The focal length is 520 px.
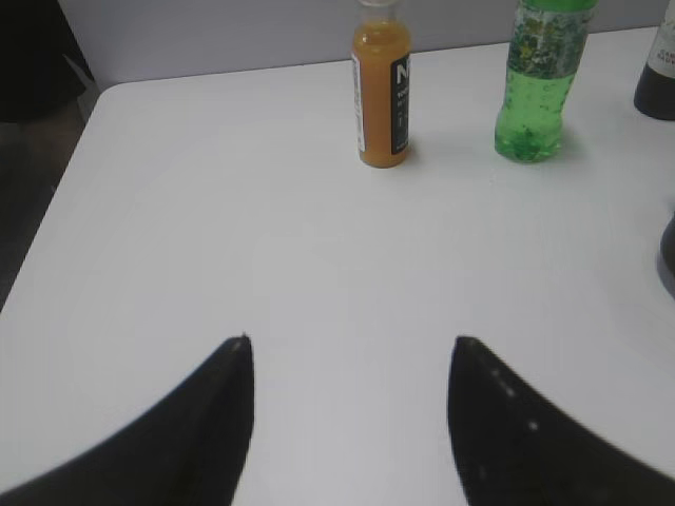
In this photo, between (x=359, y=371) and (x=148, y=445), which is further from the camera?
(x=359, y=371)

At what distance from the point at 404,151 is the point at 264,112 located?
0.166 m

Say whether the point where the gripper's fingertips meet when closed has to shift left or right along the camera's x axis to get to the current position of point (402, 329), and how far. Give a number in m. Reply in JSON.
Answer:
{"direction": "right", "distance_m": 0.041}

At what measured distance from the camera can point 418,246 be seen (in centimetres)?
41.2

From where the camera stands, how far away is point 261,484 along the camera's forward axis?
0.294 meters

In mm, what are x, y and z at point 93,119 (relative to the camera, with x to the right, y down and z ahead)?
(-262, -126, 553)

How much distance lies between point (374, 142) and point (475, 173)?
0.095 metres

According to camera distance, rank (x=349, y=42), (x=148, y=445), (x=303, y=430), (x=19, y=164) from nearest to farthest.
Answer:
(x=148, y=445) → (x=303, y=430) → (x=349, y=42) → (x=19, y=164)

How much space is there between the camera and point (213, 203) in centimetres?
45.6

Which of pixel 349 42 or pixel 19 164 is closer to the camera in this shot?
pixel 349 42

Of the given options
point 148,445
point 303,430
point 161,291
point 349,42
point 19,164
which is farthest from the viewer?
point 19,164

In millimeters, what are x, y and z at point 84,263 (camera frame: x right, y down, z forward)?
(-203, 20, 414)

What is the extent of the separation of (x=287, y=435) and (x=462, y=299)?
0.505 ft

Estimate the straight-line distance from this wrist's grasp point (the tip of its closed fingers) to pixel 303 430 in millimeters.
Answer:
213

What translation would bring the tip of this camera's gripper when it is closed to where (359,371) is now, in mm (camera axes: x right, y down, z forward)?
(10, 55, 219)

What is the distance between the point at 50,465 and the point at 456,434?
11.37 inches

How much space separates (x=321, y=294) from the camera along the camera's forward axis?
384mm

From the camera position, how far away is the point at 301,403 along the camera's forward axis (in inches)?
12.84

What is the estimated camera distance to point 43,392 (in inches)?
13.28

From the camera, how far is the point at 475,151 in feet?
1.611

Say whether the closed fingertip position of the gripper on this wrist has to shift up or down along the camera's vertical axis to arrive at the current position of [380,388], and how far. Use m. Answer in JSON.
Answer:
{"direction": "down", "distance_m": 0.063}

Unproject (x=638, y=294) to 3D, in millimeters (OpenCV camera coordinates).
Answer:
(210, 40, 369)

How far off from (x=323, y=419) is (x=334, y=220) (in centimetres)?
17.2

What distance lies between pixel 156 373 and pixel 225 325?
0.054m

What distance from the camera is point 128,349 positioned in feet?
1.174

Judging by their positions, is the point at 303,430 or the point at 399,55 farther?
the point at 399,55

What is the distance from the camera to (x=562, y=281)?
0.380 meters
